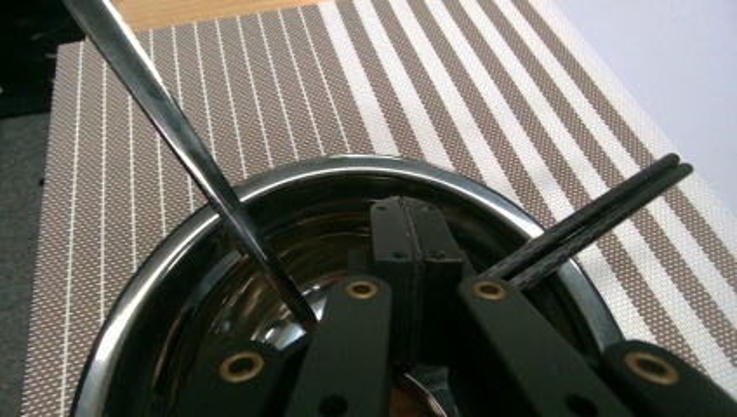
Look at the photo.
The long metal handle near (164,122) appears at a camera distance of 10 centimetres.
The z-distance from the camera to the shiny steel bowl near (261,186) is 12 centimetres.
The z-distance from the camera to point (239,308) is 11 centimetres.
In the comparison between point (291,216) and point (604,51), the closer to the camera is point (291,216).
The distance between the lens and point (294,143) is 19 centimetres.
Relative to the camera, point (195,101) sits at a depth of 20 centimetres.
